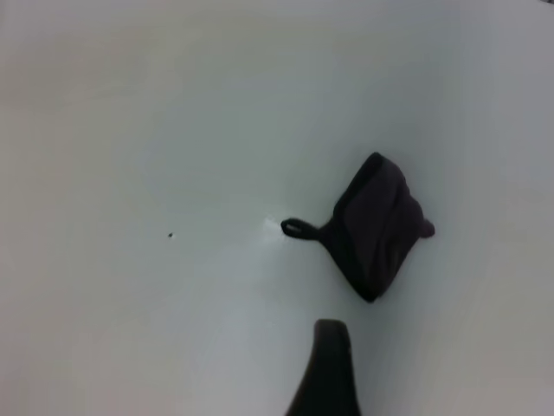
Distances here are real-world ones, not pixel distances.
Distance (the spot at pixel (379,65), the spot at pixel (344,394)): 19.3 inches.
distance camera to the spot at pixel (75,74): 21.2 inches.
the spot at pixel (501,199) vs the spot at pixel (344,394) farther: The spot at pixel (501,199).
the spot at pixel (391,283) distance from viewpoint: 20.9 inches.
